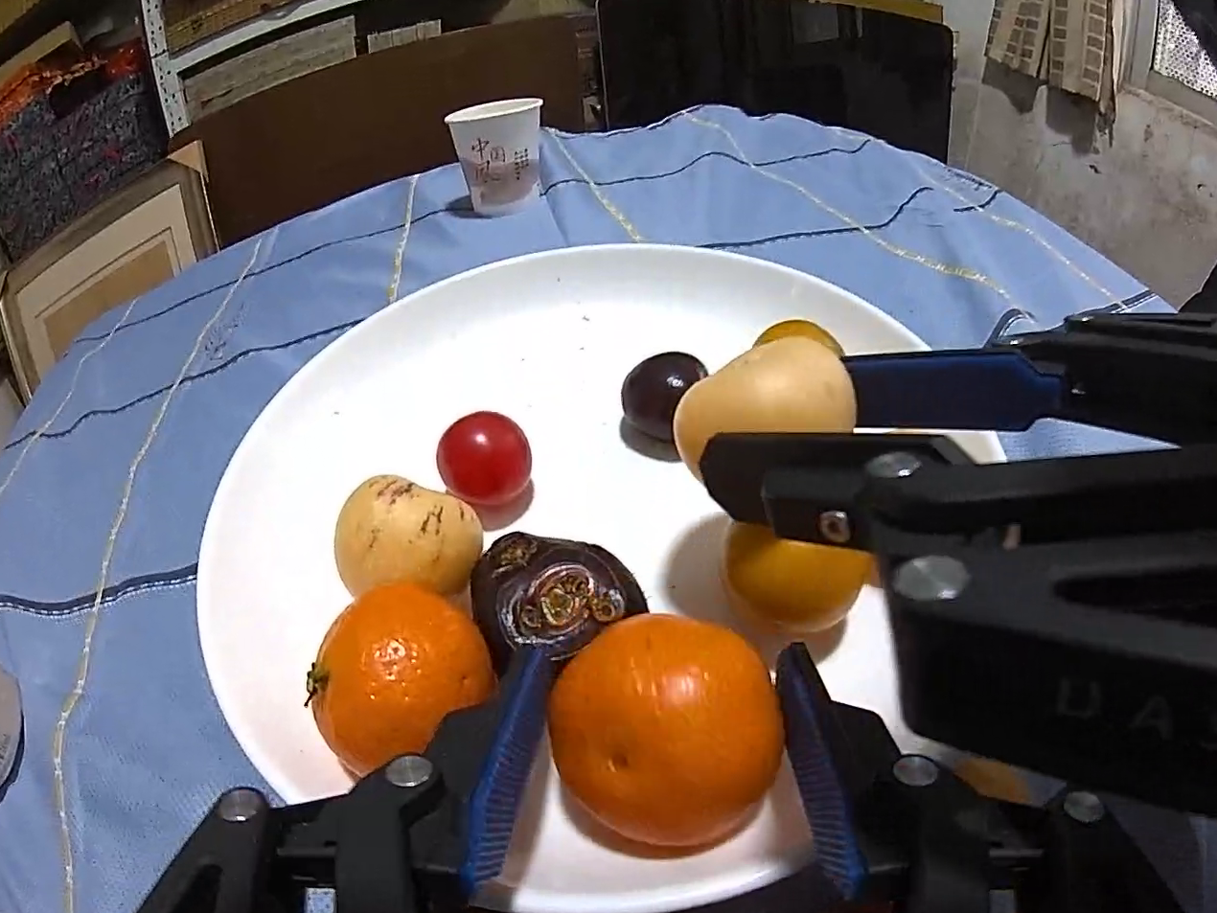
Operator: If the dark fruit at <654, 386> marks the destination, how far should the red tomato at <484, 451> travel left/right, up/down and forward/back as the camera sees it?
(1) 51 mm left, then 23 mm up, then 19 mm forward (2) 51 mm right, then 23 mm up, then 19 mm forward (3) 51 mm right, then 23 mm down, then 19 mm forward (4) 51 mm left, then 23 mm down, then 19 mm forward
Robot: (2) 51 mm right, then 23 mm up, then 19 mm forward
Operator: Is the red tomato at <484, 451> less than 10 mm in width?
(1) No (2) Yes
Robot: (1) No
